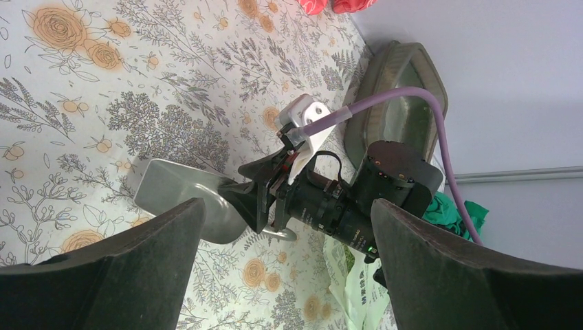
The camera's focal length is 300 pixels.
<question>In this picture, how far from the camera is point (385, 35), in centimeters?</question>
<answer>70.8</answer>
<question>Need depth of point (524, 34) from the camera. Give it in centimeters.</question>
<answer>60.6</answer>
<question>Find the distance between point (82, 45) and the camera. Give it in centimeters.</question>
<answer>29.9</answer>
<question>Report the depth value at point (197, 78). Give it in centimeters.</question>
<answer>38.9</answer>
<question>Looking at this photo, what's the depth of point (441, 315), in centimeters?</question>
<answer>8.3</answer>
